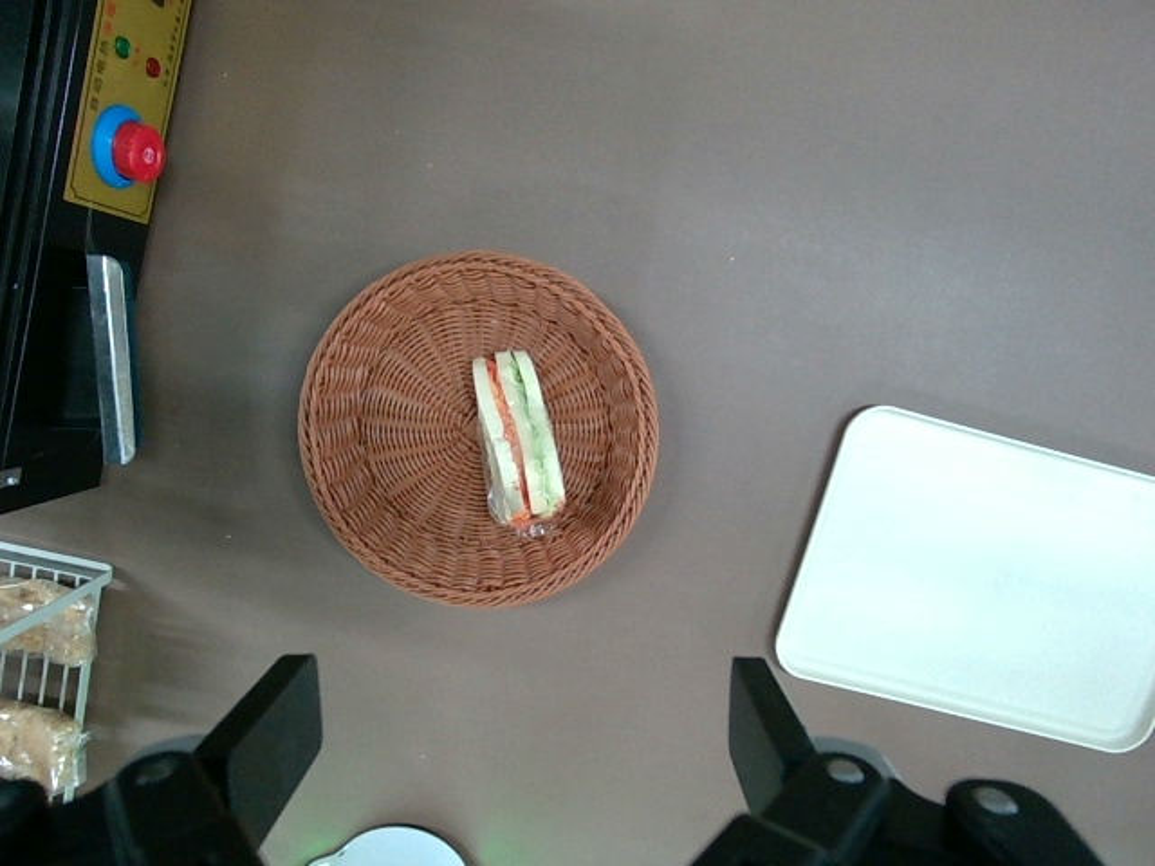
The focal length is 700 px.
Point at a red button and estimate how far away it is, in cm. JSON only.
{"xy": [125, 148], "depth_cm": 49.8}
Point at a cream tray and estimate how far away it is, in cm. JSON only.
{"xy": [984, 578], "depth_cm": 64.6}
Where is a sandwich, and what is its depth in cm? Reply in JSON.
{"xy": [517, 439], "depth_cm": 54.6}
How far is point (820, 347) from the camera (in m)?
0.614
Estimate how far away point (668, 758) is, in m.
0.678
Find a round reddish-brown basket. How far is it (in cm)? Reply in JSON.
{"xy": [388, 415], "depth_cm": 61.1}
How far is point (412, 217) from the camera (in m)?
0.594
